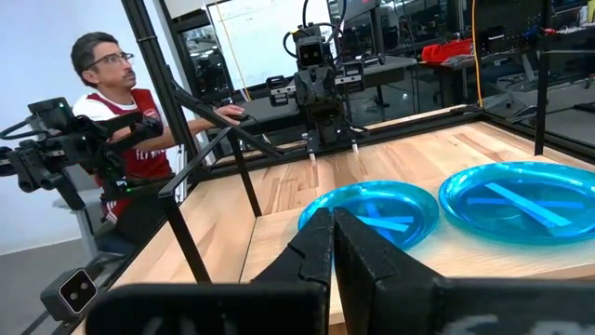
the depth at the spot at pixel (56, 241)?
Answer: 235 centimetres.
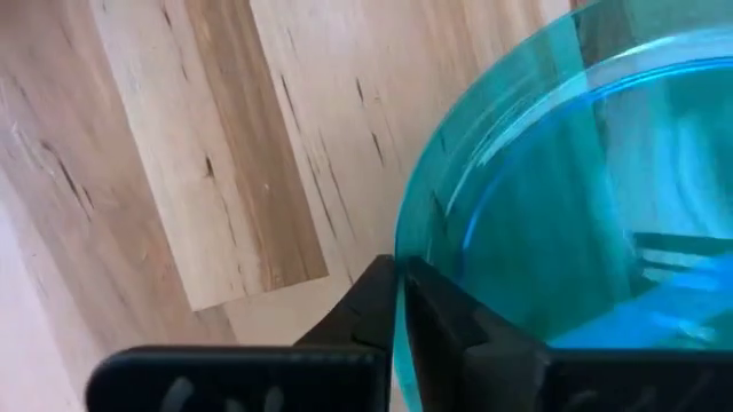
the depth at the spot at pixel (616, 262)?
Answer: 11 centimetres.
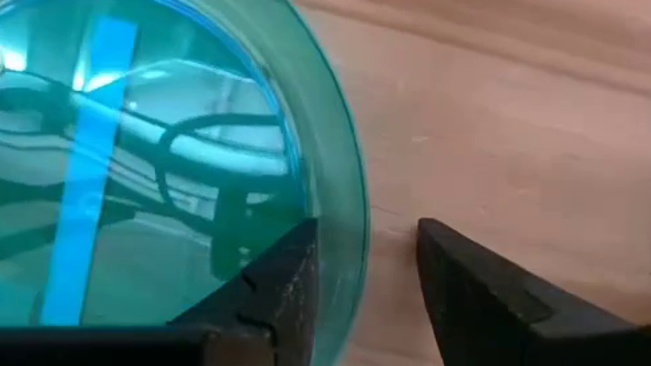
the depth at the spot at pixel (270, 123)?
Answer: 11 centimetres.
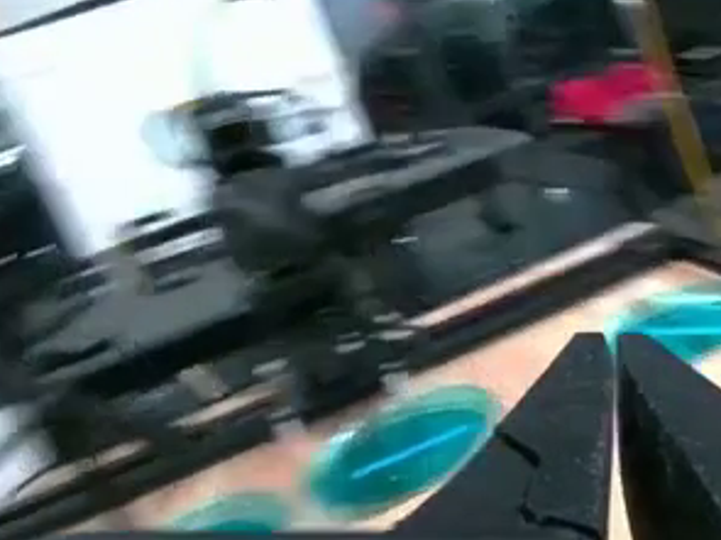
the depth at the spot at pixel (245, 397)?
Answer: 89 centimetres.
